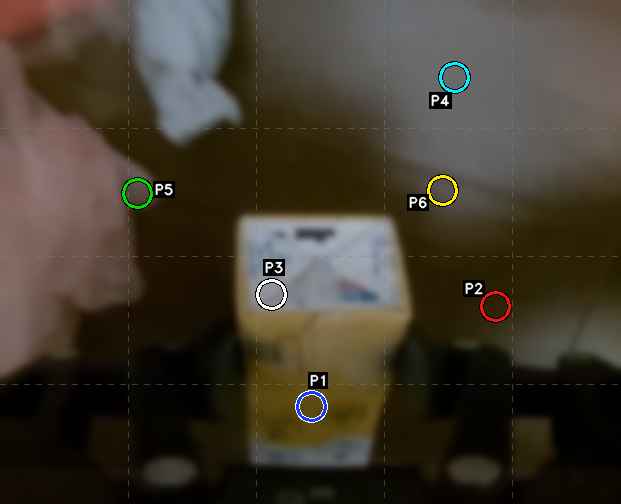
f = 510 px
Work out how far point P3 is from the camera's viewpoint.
11.3cm
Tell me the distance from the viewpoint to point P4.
20.5cm
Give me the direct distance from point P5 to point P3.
13.3cm
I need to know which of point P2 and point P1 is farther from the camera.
point P2
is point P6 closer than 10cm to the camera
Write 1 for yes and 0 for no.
0
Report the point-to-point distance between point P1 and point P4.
15.0cm
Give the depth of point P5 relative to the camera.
22.1cm
